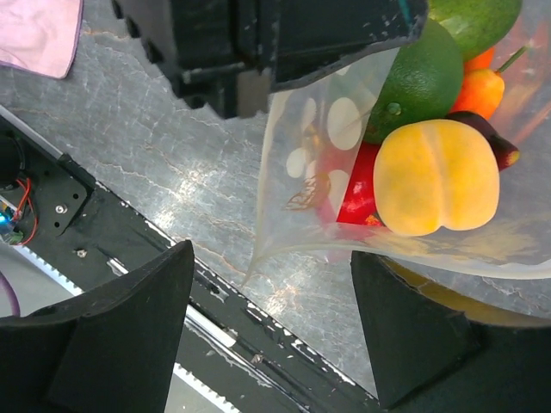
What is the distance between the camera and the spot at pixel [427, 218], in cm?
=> 16.5 centimetres
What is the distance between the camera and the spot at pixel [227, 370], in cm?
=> 37.8 centimetres
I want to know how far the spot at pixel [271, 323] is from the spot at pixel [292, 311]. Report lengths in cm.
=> 2.6 centimetres
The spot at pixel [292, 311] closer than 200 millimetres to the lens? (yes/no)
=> no
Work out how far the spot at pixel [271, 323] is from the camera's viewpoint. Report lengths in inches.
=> 14.5 inches
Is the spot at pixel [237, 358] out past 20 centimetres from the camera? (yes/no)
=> yes
